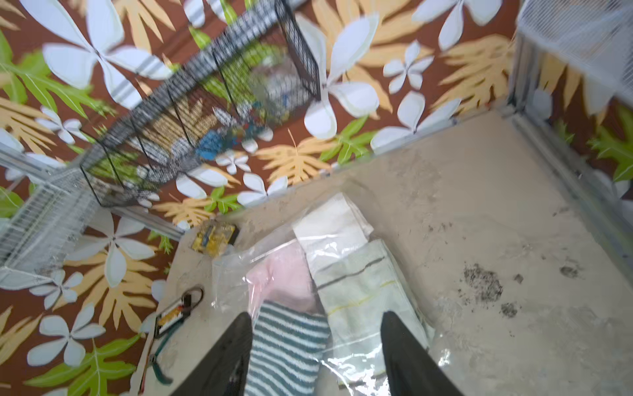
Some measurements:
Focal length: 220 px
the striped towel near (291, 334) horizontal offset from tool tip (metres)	0.046 left
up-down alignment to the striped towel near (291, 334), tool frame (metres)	0.309 down
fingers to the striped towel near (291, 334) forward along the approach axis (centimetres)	20.0
